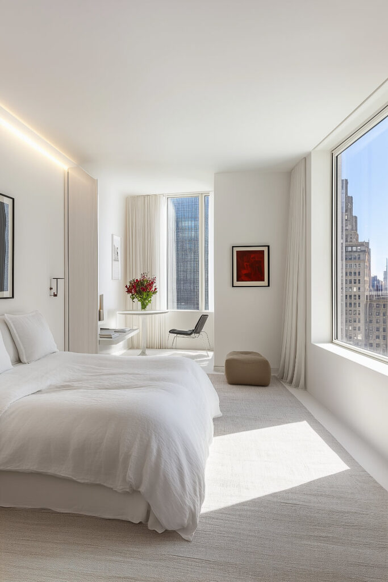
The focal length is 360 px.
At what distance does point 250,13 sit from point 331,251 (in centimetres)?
277

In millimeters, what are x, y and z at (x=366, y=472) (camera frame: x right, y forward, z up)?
(1165, 2453, -1224)

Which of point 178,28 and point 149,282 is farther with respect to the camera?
point 149,282

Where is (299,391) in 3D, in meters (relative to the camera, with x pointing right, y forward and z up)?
(1.29, 4.44, -1.22)

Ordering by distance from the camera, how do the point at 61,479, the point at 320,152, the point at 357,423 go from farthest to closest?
the point at 320,152 → the point at 357,423 → the point at 61,479

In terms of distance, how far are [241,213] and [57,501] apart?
13.9ft

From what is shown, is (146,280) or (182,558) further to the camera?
(146,280)

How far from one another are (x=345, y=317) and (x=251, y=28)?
283 centimetres

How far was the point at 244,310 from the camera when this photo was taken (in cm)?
528

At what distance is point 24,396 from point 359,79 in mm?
3261

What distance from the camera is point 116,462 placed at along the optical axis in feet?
6.14

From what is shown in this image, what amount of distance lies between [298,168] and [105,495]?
4.32m

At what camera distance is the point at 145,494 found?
1.82 meters

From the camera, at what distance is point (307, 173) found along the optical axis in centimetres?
449

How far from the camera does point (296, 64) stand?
2568 millimetres

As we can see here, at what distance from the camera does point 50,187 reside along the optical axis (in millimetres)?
4297

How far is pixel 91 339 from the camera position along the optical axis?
459 cm

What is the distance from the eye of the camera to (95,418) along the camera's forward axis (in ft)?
6.48

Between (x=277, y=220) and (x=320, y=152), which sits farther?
(x=277, y=220)

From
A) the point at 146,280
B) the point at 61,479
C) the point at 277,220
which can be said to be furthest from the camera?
the point at 146,280

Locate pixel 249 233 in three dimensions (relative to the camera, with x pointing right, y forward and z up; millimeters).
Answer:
(799, 5270, 827)

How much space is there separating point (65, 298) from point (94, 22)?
3.16m

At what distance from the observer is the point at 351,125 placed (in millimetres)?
3535
